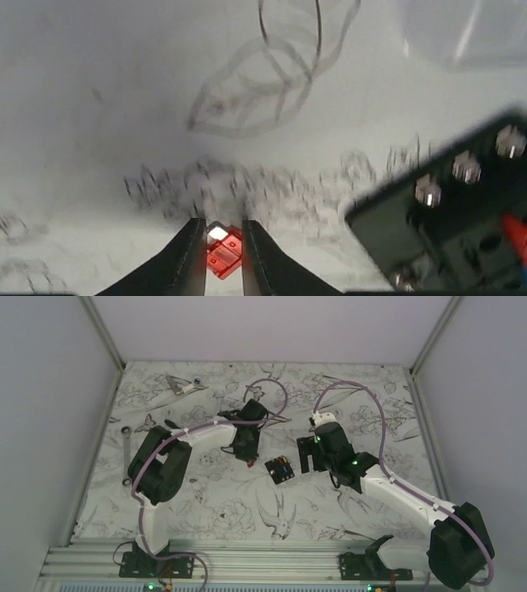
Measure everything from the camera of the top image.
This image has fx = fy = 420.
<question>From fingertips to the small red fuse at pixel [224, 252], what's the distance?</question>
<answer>It's 1.5 centimeters.</answer>
